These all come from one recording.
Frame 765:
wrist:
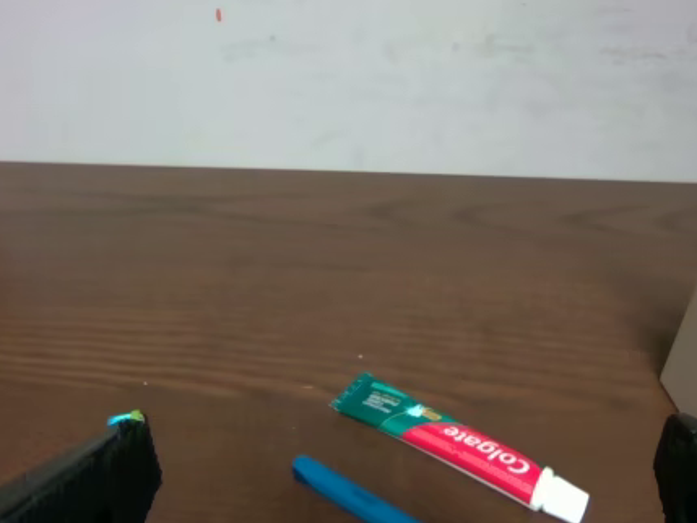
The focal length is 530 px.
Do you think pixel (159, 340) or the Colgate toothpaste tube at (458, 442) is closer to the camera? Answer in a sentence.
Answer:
Weighing pixel (159, 340) against the Colgate toothpaste tube at (458, 442) for camera distance, the nearer is the Colgate toothpaste tube at (458, 442).
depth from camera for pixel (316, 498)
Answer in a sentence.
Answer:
From where the picture was taken, pixel (316, 498) is about 27.0 cm away.
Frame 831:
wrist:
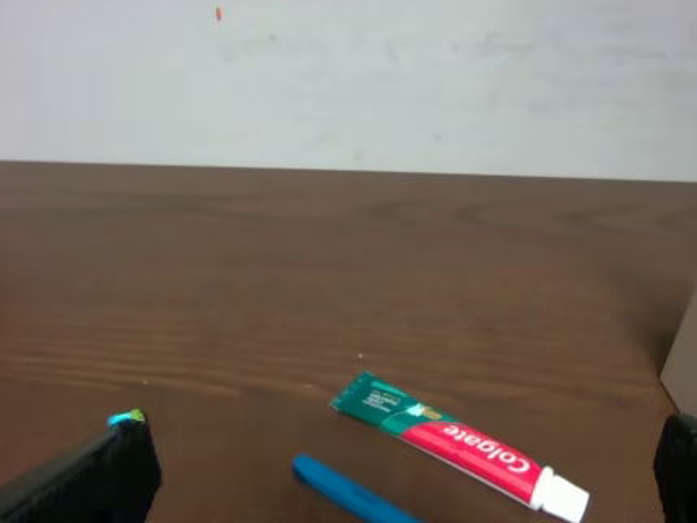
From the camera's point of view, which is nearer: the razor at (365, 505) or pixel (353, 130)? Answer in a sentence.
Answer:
Comparing the razor at (365, 505) and pixel (353, 130), the smaller distance from the camera belongs to the razor at (365, 505).
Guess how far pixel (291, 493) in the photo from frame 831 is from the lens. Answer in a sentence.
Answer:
The depth of pixel (291, 493) in the photo from frame 831 is 27.3 cm.
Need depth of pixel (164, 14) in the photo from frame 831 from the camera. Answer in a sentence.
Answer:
The camera sees pixel (164, 14) in the photo from frame 831 at a depth of 54.8 cm.
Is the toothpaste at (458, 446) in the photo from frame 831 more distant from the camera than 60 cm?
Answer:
No
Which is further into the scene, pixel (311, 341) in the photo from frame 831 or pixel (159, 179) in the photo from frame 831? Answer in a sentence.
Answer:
Comparing pixel (159, 179) in the photo from frame 831 and pixel (311, 341) in the photo from frame 831, the more distant object is pixel (159, 179) in the photo from frame 831.
